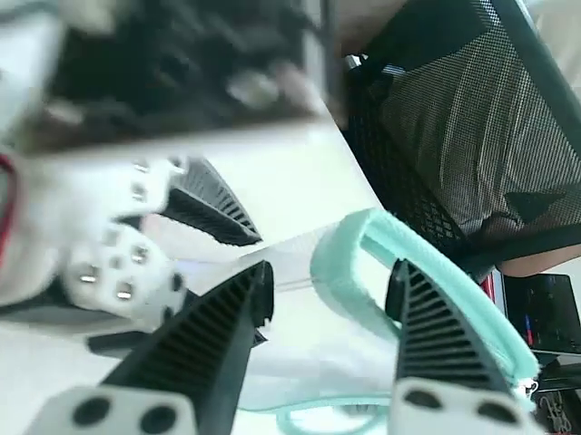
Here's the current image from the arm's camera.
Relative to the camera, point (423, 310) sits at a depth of 104 mm.
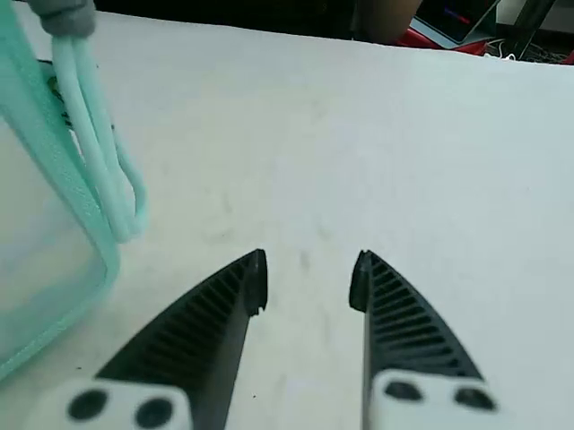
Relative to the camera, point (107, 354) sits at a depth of 203 mm.
